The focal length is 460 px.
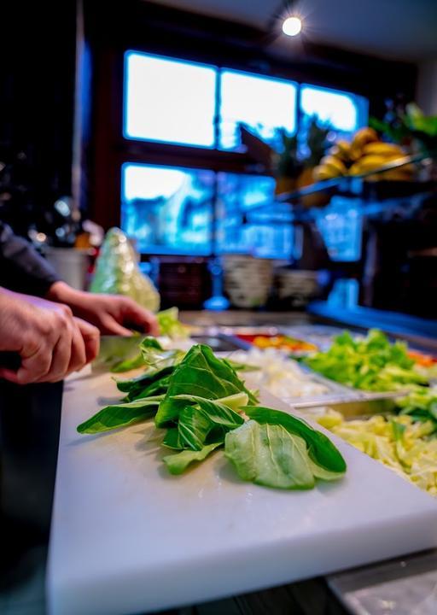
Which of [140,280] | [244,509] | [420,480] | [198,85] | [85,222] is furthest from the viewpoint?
[198,85]

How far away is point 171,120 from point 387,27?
1.72 meters

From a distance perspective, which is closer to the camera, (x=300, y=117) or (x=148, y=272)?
(x=148, y=272)

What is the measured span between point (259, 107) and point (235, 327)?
216cm

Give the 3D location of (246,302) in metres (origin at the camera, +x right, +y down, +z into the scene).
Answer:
(0.17, -0.03, 2.82)

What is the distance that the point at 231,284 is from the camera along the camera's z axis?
2852 mm

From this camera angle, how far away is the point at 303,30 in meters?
1.71

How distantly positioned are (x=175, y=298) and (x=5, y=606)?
172 cm

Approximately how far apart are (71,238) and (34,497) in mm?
1183

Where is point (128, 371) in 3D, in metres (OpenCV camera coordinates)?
(-0.22, 0.15, 1.13)

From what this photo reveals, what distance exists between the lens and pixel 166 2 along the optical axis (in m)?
3.13

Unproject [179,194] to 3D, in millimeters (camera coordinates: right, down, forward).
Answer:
(-300, -872, 3570)

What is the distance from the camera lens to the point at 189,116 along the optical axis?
3.54 m

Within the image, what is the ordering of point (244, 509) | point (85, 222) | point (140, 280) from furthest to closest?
point (85, 222)
point (140, 280)
point (244, 509)

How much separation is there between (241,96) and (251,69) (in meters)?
0.20

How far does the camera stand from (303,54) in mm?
3625

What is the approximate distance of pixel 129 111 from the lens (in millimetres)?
3377

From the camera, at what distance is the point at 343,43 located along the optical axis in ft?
12.0

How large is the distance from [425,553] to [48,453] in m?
1.44

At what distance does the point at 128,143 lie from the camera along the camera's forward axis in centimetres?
333

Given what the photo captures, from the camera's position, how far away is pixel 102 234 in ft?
10.5

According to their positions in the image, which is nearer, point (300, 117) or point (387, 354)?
point (387, 354)

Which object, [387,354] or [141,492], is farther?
[387,354]
